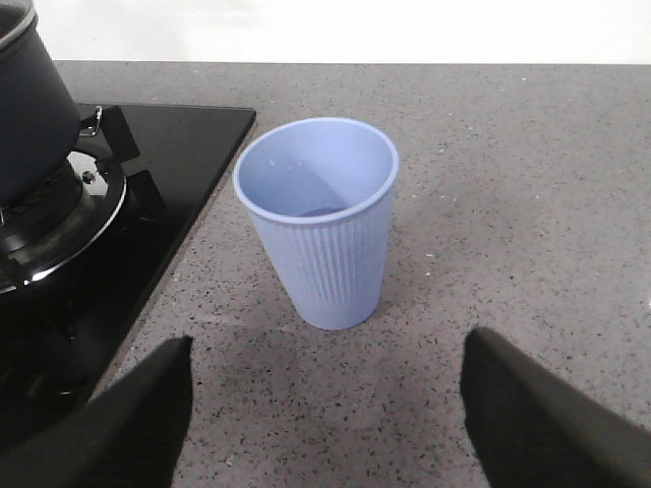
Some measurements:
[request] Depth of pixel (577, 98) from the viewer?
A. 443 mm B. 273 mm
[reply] A.
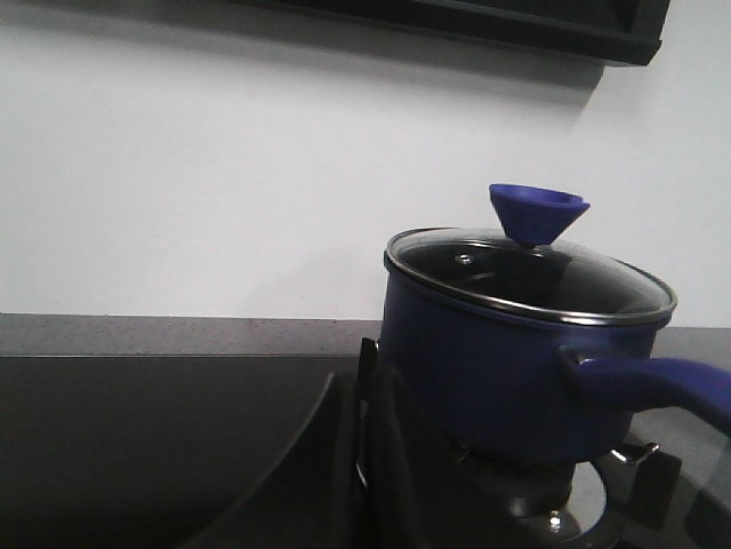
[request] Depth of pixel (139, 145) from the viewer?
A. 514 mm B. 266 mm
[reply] A.
